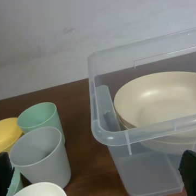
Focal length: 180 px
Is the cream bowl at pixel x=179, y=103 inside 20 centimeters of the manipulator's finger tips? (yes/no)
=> no
